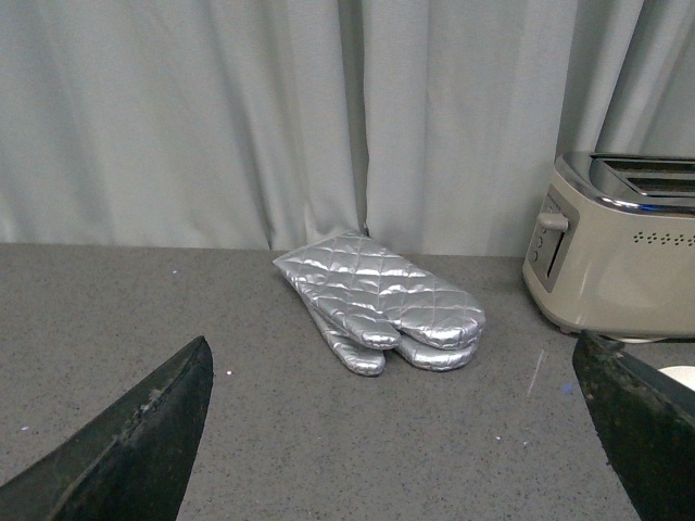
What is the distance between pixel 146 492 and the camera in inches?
2.84

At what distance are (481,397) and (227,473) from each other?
0.844 feet

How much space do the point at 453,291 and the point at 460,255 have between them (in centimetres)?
17.9

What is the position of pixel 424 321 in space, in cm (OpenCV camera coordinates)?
(8.6, 6.1, 48.3)

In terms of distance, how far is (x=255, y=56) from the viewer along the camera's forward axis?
0.541 m

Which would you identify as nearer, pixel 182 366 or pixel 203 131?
pixel 182 366

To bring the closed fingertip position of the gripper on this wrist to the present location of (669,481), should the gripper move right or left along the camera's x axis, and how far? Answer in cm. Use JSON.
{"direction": "right", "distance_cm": 4.4}

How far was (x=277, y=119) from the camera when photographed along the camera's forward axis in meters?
0.590

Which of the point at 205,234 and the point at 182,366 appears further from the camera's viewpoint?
the point at 205,234

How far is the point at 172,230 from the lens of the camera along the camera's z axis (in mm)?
677

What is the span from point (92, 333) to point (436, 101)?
0.514 metres

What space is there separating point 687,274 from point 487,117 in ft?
0.959

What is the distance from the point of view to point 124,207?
2.140 feet

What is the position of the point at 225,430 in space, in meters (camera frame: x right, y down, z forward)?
(-0.114, 0.153, 0.403)

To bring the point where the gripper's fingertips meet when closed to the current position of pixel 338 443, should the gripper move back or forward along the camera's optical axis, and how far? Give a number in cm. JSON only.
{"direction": "forward", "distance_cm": 29.3}

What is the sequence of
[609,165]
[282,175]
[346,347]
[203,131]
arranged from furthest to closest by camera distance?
[282,175]
[203,131]
[609,165]
[346,347]

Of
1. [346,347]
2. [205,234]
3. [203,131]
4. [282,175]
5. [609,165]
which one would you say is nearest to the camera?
[346,347]

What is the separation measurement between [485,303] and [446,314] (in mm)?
124

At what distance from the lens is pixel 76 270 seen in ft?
2.046

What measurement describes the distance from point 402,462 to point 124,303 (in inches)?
15.93

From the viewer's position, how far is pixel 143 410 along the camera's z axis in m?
0.073

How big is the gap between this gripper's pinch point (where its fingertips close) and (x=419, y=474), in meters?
0.317

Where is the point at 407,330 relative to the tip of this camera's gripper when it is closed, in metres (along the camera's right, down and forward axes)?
(0.057, 0.052, 0.380)

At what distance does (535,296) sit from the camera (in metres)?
0.558

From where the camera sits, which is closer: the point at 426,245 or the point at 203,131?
the point at 203,131

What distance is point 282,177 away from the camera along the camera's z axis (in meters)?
0.634

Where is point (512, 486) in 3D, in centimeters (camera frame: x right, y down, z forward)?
(13.9, 18.6, 36.2)
